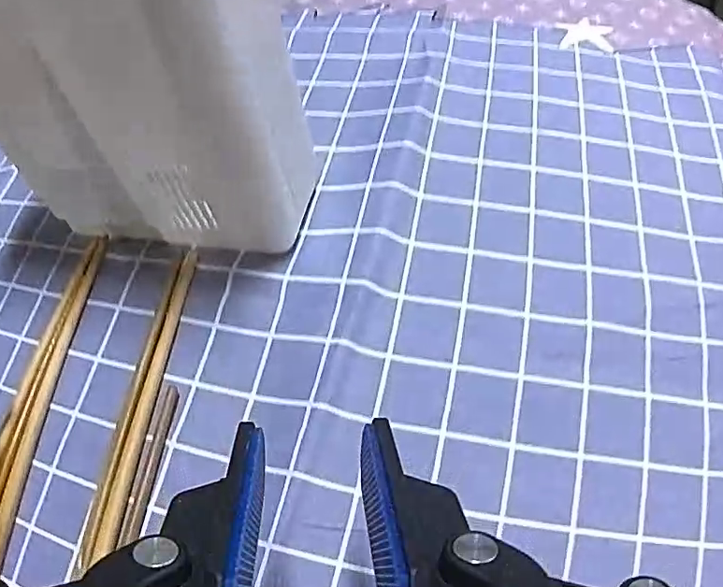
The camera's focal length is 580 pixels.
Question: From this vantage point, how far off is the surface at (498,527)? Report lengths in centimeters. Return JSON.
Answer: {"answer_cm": 18.7}

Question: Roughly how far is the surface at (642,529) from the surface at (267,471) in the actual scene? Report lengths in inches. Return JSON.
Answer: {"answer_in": 5.6}

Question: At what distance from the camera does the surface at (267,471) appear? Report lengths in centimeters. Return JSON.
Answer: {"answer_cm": 20.7}

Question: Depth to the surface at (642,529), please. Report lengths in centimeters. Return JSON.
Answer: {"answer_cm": 17.8}

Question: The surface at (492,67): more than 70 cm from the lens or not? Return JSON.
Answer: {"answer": false}

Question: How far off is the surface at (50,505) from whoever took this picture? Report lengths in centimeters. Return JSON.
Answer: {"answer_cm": 20.6}

